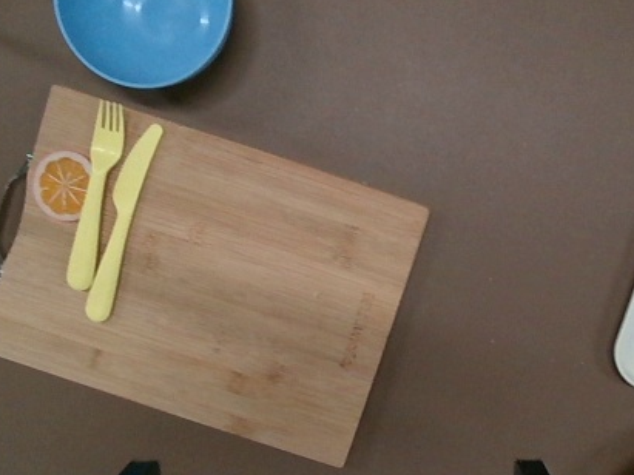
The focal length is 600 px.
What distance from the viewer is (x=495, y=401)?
50.5 cm

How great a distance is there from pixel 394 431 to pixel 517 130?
11.01 inches

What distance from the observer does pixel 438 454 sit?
51.3cm

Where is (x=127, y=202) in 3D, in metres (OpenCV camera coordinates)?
(-0.156, -0.028, 0.512)

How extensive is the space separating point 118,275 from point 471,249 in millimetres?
298

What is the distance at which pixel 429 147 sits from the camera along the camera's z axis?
49.7 centimetres

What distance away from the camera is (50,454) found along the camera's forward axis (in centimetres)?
55.1

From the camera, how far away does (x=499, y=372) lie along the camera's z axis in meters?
0.503

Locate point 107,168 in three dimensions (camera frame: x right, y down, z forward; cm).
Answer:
(-17.1, -5.6, 51.0)

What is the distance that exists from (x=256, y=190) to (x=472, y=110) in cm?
19.2

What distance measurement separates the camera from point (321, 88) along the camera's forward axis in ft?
1.653

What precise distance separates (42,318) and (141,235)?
114mm

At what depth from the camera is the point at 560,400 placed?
499 millimetres

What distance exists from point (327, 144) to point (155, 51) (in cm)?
15.8

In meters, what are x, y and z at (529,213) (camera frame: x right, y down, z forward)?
(0.180, -0.020, 0.491)

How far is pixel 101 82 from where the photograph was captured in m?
0.524

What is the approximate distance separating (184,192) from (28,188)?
0.131 meters

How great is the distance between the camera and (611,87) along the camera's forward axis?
1.565 feet
